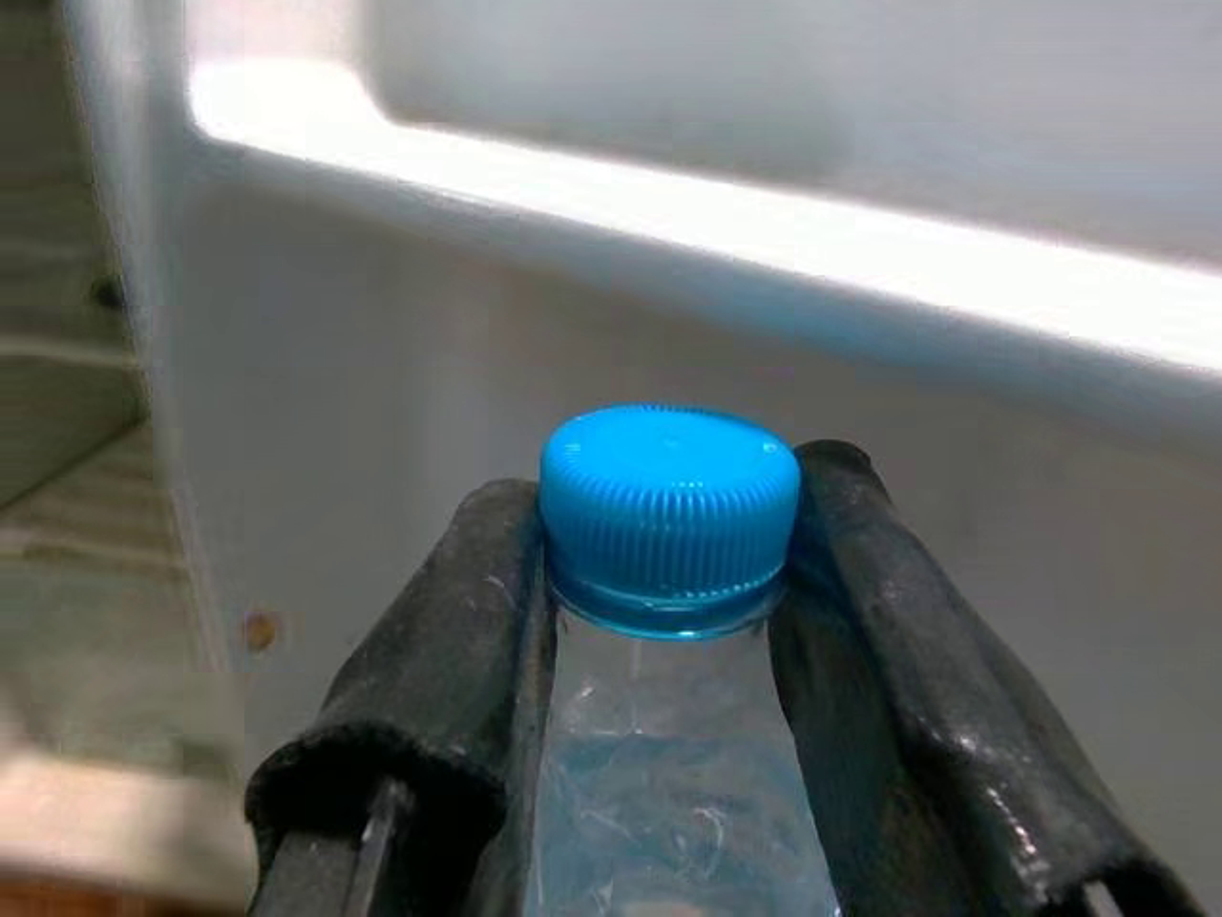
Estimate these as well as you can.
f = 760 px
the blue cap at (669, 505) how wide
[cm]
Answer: 2.6
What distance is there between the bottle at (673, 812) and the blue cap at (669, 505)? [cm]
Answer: 5.4
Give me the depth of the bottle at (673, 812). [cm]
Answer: 10.4
